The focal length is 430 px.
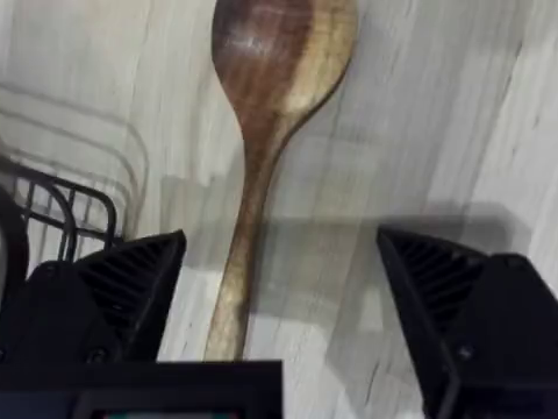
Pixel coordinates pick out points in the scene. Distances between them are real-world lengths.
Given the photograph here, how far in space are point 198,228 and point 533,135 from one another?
168mm

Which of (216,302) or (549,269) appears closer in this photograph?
(549,269)

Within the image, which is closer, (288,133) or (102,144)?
(288,133)

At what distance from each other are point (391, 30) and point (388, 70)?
1.8cm

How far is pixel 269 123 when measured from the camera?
20.7cm

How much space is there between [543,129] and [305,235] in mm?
117

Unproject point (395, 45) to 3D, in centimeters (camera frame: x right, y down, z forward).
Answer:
(5.4, -7.6, 19.7)

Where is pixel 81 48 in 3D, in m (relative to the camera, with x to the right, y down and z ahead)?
(-0.113, -0.092, 0.242)

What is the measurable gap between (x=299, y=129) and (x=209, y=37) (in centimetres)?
6.8

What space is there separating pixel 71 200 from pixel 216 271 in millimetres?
99

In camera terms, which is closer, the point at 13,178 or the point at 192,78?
the point at 192,78

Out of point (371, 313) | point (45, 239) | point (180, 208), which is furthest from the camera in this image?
point (45, 239)

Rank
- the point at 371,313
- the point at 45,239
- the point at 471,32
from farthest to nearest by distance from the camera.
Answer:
the point at 45,239 → the point at 371,313 → the point at 471,32

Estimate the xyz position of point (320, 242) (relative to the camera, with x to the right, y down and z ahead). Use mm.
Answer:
(21, 17, 216)

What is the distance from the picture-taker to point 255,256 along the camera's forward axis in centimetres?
22.3

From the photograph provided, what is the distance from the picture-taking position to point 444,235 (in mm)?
200

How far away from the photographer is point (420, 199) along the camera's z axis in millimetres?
201

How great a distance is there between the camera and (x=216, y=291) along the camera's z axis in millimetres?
234

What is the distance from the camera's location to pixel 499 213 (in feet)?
0.633

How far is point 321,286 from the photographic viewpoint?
0.716 ft

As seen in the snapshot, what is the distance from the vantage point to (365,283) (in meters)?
0.212

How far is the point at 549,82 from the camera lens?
0.182 m

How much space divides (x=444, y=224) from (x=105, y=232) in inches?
7.31
